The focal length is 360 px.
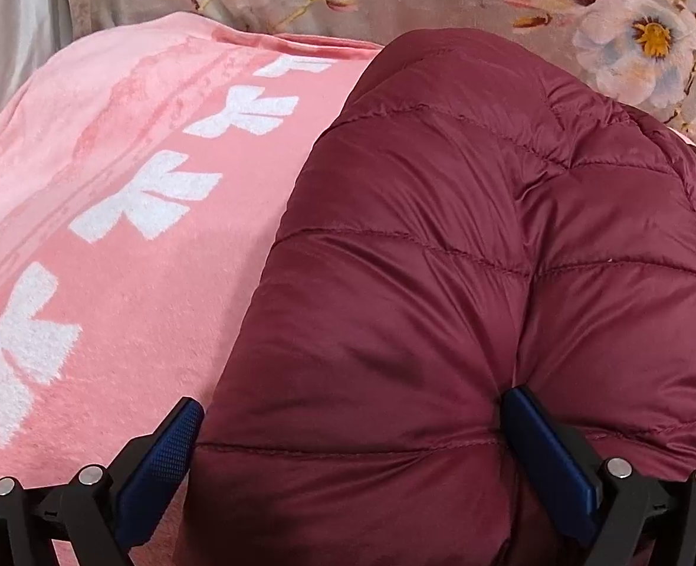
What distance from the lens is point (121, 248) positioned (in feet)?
0.627

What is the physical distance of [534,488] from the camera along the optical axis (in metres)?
0.078

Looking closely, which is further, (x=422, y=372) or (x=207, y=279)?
(x=207, y=279)

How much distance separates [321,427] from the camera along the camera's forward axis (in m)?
0.081

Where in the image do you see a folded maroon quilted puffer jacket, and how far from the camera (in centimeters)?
[498,290], 10.7 centimeters

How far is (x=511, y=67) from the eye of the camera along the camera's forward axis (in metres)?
0.148

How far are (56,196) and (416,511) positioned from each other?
1.150 feet

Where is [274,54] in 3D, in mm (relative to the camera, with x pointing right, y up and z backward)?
(-101, 314, -422)

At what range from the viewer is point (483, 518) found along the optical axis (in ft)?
0.243

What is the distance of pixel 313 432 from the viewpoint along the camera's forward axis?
0.265 ft

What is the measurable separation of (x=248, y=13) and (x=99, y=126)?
293 millimetres

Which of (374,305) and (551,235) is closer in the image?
(374,305)

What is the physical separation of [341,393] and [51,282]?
201 mm

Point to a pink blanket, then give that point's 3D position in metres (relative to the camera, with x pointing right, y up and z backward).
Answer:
(55, 261), at (-0.191, 0.015, -0.181)

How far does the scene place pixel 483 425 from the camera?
0.307 feet

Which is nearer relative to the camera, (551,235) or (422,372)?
(422,372)

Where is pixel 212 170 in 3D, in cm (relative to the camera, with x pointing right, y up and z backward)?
(-10.3, 8.6, -25.5)

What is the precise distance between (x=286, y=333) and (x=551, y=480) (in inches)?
3.10

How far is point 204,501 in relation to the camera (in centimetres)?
7.7
